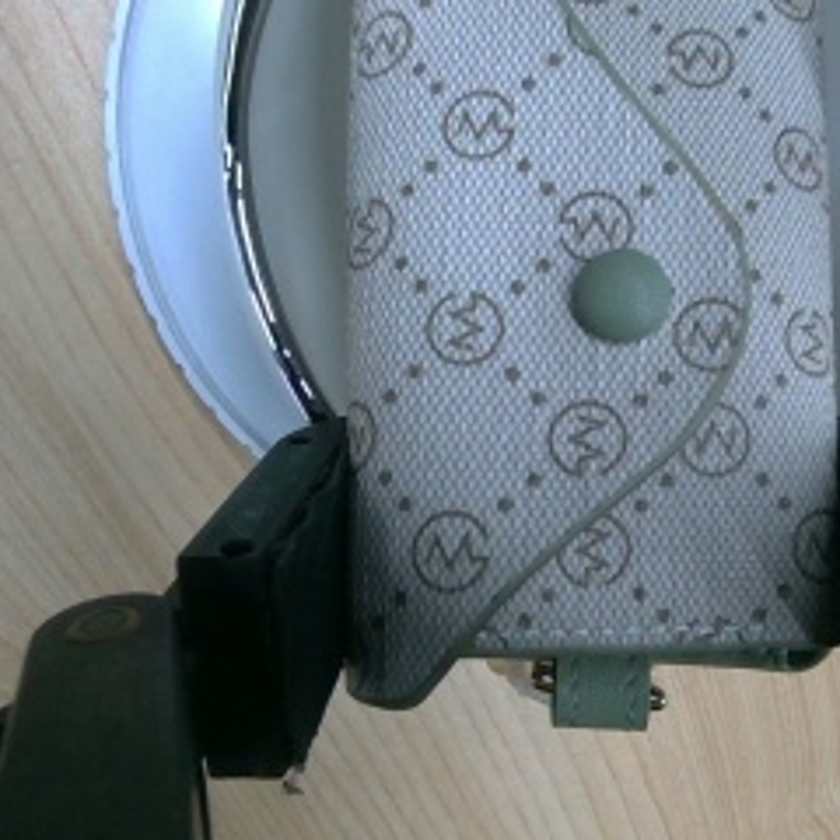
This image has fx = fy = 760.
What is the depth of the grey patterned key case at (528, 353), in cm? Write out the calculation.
Physical size ≈ 5.4 cm
Edges: (351, 353), (831, 353)
Size in pixels = 831 - 351 = 480 px
Depth = focal length * physical size / size in pixels = 760 * 5.4 / 480 = 8.6 cm
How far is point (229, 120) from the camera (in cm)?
9.1
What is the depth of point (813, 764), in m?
0.254
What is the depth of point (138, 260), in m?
0.138
